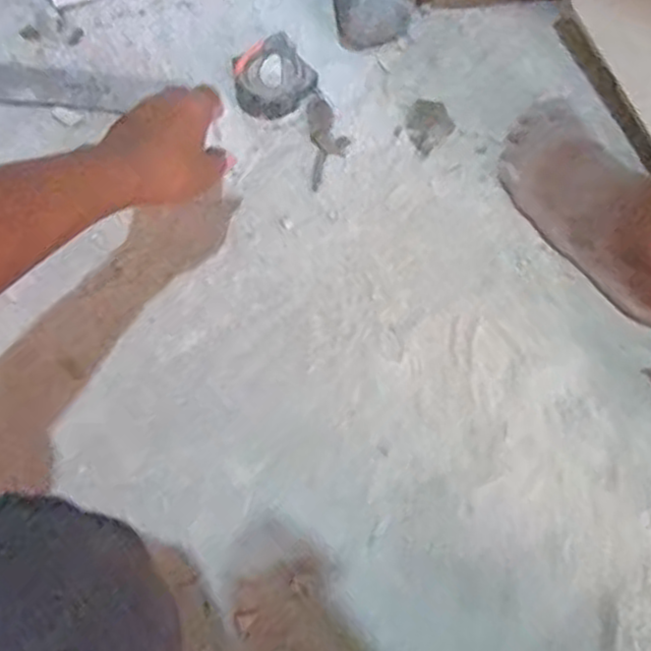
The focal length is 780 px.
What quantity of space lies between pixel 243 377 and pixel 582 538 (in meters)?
0.28

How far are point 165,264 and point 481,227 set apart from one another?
0.919ft

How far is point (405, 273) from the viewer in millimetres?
685

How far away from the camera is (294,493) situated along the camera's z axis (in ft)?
2.05

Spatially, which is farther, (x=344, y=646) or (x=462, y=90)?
(x=462, y=90)

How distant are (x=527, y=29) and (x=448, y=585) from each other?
51.1 centimetres

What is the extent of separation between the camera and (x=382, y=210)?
0.70m

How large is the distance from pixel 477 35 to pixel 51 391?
1.675ft

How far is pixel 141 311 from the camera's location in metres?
0.67

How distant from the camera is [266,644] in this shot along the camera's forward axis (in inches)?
23.32

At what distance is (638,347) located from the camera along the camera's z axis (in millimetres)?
641

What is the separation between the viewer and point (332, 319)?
0.67m

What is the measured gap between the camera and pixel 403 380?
652mm

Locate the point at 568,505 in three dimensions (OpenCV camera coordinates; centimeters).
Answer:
(18.0, 13.0, 60.9)

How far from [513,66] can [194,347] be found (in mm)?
408

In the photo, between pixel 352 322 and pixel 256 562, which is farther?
pixel 352 322

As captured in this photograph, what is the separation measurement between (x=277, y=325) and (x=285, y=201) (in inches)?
4.52

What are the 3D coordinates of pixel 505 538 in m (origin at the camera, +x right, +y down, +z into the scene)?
(0.132, 0.152, 0.604)

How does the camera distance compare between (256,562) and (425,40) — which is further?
(425,40)

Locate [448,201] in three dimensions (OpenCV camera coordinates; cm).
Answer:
(11.1, -11.3, 69.8)

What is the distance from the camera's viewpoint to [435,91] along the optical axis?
730 millimetres
